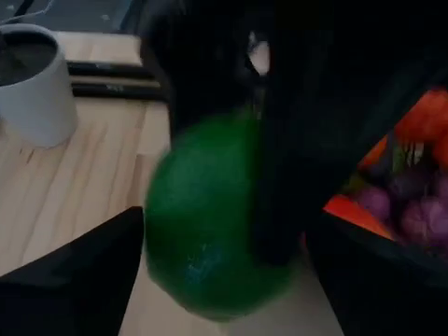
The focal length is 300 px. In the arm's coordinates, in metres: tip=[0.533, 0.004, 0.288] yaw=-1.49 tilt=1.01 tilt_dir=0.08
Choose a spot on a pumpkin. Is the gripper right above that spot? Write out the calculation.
Pumpkin: pixel (430, 117)
Spot straight below the gripper: (229, 223)
Offset right in the picture: about 0.278 m
Offset up in the picture: about 0.233 m
Picture right, in the arm's axes = (cos(yaw), sin(yaw)) = (cos(-1.49), sin(-1.49)) = (0.081, -0.997)
Picture up, in the arm's axes = (-sin(yaw), cos(yaw)) = (0.997, 0.081)
Move = offset right * picture right + offset up * picture up = 0.278 * (0.081, -0.997) + 0.233 * (0.997, 0.081) = (0.255, -0.258) m
Goal = tip + move = (0.533, 0.004) + (0.255, -0.258) = (0.788, -0.254) m
Distance to move = sqrt(0.255^2 + (-0.258)^2) = 0.363 m
Lined up (within 0.02 m)? 0.363 >= 0.02, so no
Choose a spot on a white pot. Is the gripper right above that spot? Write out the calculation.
White pot: pixel (33, 103)
Spot straight below the gripper: (229, 223)
Offset right in the picture: about -0.229 m
Offset up in the picture: about 0.254 m
Picture right, in the arm's axes = (cos(yaw), sin(yaw)) = (cos(-1.49), sin(-1.49)) = (0.081, -0.997)
Picture up, in the arm's axes = (-sin(yaw), cos(yaw)) = (0.997, 0.081)
Move = offset right * picture right + offset up * picture up = -0.229 * (0.081, -0.997) + 0.254 * (0.997, 0.081) = (0.235, 0.249) m
Goal = tip + move = (0.533, 0.004) + (0.235, 0.249) = (0.768, 0.253) m
Distance to move = sqrt(0.235^2 + 0.249^2) = 0.342 m
Lined up (within 0.02 m)? 0.342 >= 0.02, so no
